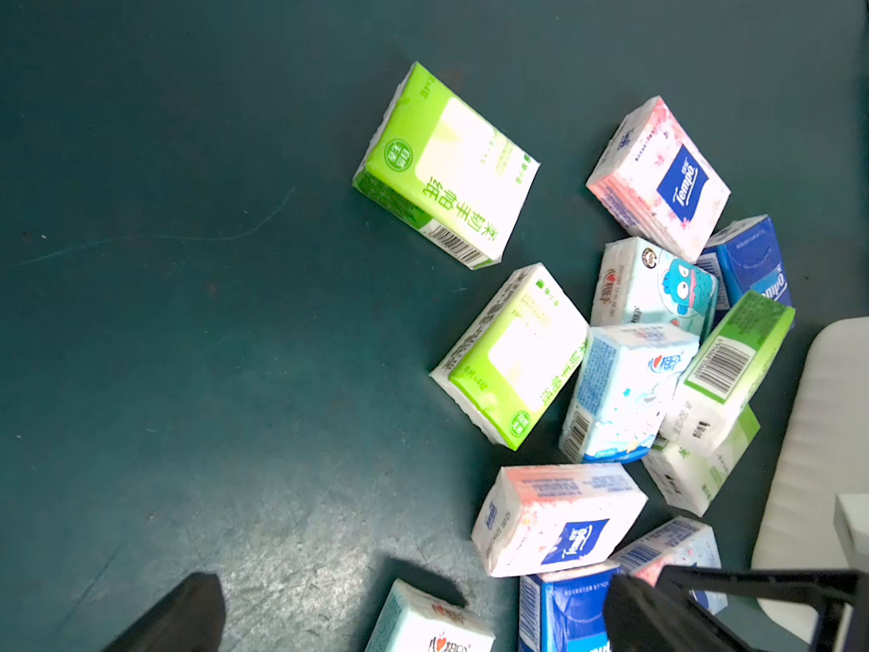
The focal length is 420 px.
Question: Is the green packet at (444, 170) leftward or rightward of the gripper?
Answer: In the photo, the green packet at (444, 170) is found to the right of the gripper.

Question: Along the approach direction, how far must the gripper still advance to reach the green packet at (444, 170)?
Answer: The approach depth from the fingertips to the green packet at (444, 170) is about 5.4 in.

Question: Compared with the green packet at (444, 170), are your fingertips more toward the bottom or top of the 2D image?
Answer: The fingertips are nearer the bottom of the 2D image than the green packet at (444, 170).

